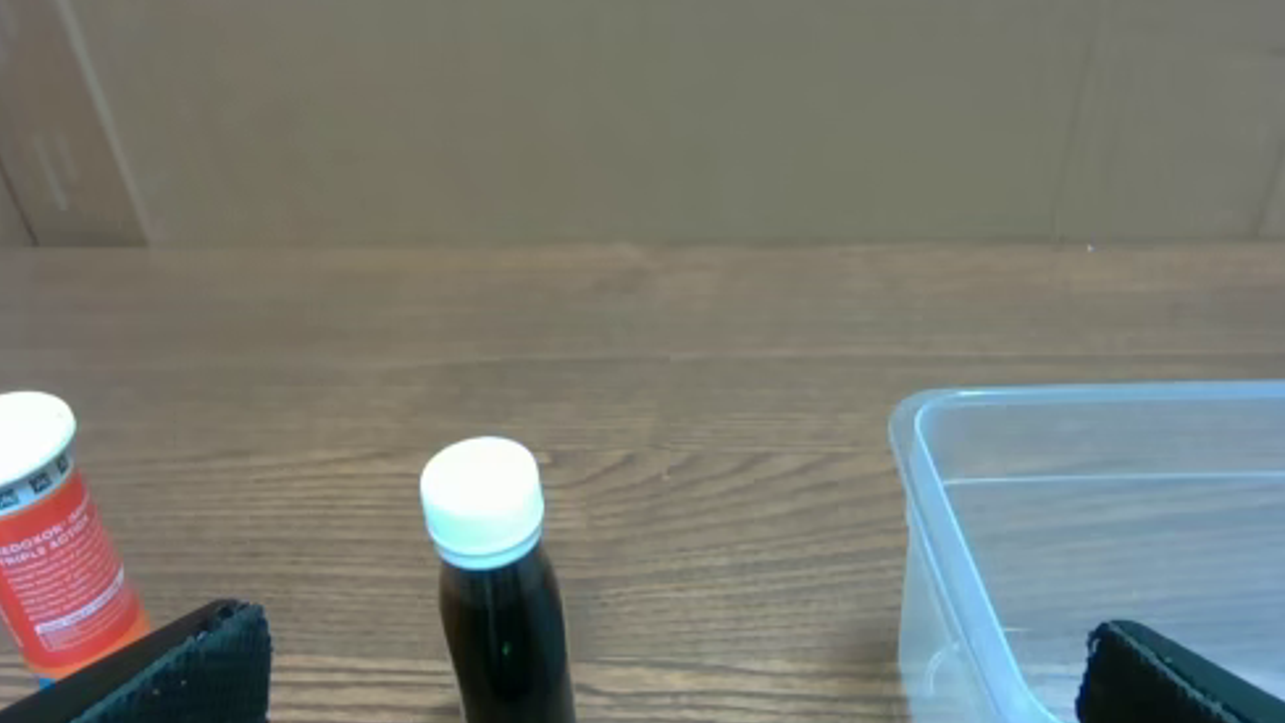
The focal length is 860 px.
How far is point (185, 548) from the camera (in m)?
0.354
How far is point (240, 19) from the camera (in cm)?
55.2
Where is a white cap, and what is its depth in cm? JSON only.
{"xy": [479, 479], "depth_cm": 21.3}
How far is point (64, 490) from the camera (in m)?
0.196
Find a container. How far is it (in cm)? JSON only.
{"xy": [1262, 516], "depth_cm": 27.4}
